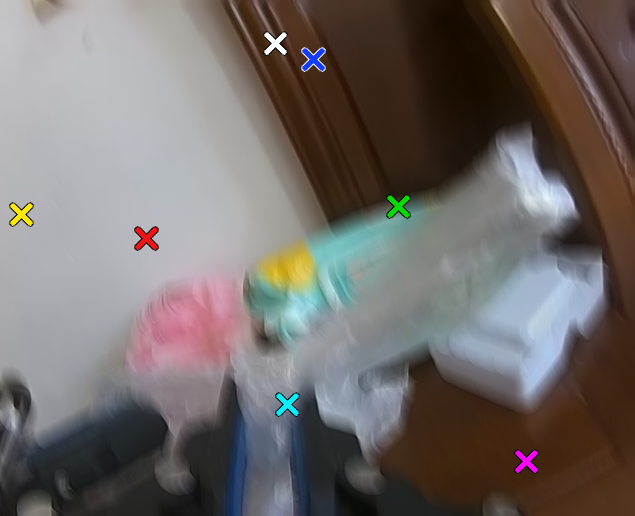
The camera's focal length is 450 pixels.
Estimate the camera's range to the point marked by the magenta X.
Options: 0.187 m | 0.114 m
0.187 m
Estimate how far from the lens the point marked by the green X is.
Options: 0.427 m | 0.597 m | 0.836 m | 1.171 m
0.427 m
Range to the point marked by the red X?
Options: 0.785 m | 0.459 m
0.459 m
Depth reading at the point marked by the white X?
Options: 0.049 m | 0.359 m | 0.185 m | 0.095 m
0.359 m
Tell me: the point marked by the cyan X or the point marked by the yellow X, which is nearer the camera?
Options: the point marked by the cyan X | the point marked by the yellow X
the point marked by the cyan X
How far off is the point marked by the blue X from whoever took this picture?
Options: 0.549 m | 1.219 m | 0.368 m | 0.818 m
0.368 m
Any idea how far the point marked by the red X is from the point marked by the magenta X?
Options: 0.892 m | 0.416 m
0.416 m
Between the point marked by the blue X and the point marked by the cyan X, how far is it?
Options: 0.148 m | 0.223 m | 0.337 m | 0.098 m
0.337 m
